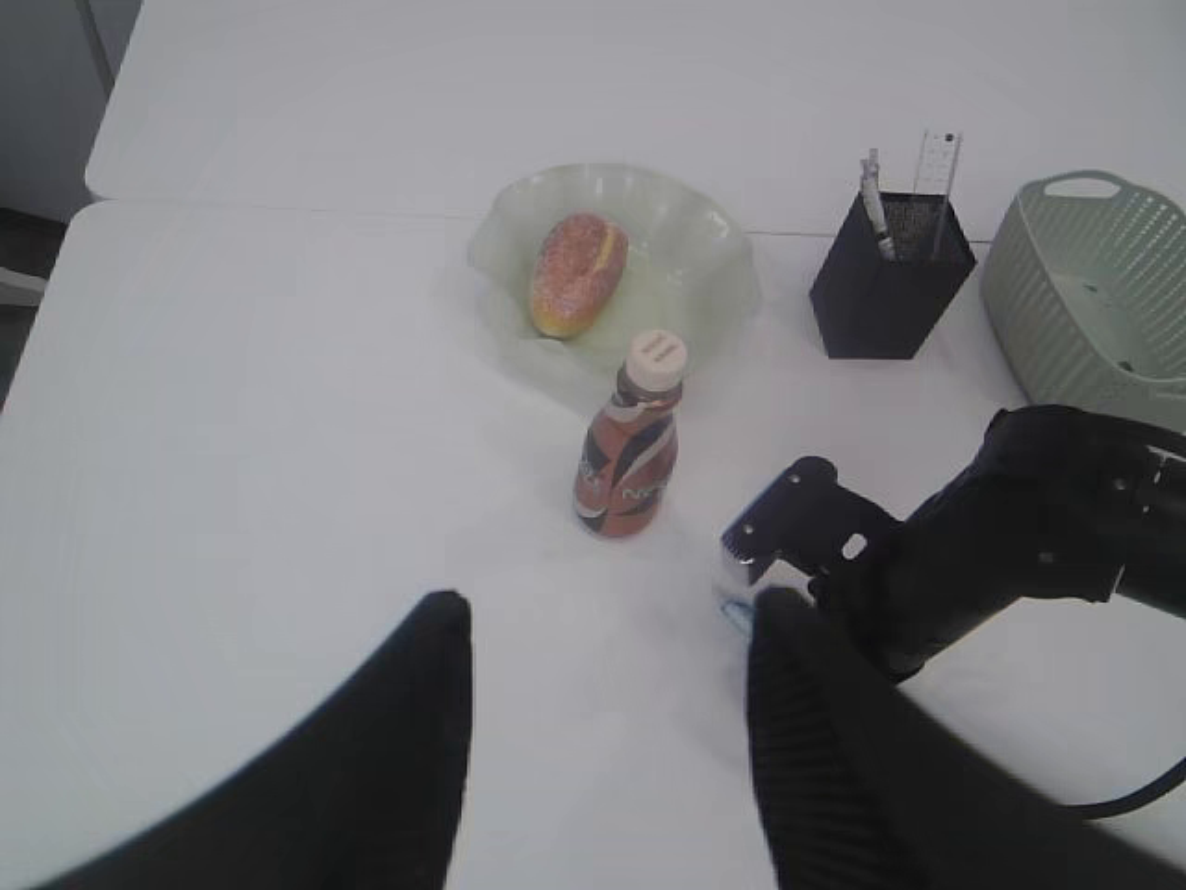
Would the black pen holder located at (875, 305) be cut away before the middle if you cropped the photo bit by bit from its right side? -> yes
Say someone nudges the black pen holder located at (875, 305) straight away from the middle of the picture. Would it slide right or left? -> right
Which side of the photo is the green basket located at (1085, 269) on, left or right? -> right
